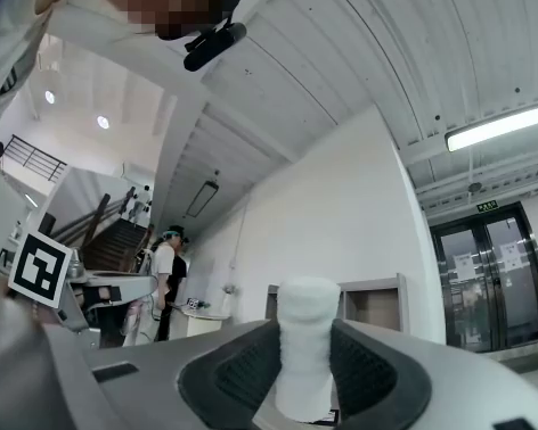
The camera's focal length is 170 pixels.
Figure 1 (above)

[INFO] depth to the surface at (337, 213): 3.7 feet
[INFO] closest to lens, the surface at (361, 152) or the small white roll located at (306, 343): the small white roll located at (306, 343)
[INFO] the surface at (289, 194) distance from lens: 5.8 feet
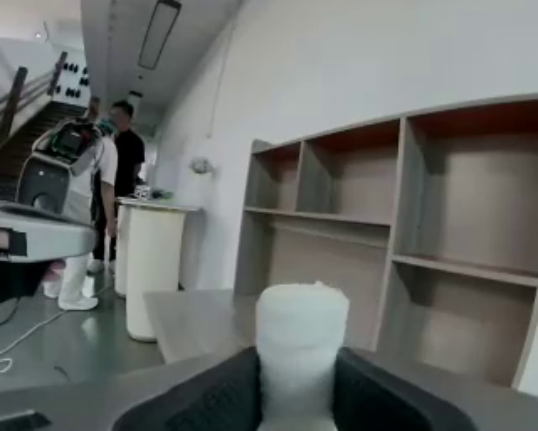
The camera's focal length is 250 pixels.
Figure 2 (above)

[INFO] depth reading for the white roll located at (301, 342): 0.3 feet
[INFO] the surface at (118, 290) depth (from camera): 6.2 feet
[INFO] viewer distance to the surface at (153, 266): 4.4 feet
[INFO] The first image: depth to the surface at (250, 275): 5.7 feet
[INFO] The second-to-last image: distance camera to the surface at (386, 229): 2.6 feet
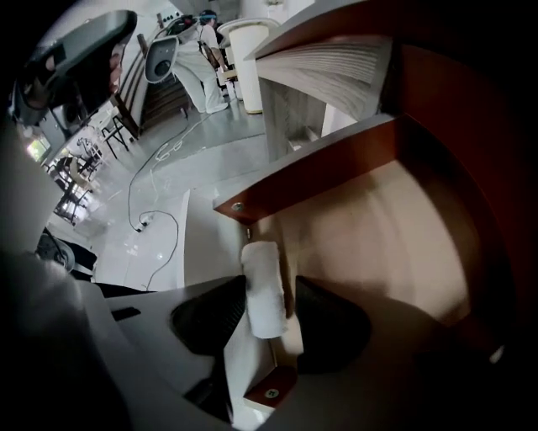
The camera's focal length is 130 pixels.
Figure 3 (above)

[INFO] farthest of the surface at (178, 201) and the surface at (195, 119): the surface at (195, 119)
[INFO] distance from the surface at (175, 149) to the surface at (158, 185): 1.0 feet
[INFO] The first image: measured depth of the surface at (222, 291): 7.0 feet
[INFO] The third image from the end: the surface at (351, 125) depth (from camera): 4.7 feet
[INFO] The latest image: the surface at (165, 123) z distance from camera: 4.6 feet
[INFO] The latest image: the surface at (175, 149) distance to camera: 2.6 feet
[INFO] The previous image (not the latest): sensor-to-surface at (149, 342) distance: 4.2 feet
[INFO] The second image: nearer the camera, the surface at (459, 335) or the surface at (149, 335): the surface at (459, 335)
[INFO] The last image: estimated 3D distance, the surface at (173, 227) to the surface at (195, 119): 4.4 feet
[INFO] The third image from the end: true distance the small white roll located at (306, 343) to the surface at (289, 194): 5.6 feet
